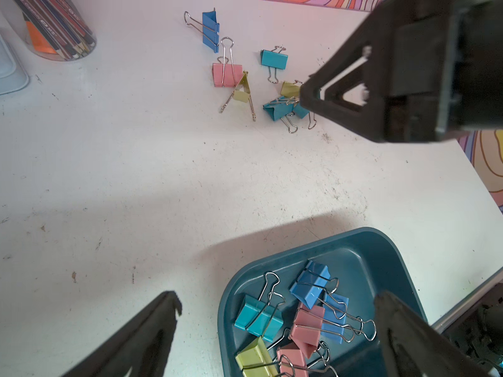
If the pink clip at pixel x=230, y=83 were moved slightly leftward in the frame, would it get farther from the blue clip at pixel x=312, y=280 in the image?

yes

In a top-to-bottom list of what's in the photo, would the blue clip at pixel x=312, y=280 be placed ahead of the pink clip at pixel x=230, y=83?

no

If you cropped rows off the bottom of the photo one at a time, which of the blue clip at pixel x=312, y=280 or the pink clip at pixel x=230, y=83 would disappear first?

the blue clip

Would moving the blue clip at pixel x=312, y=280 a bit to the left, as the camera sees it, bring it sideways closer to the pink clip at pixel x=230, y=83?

yes

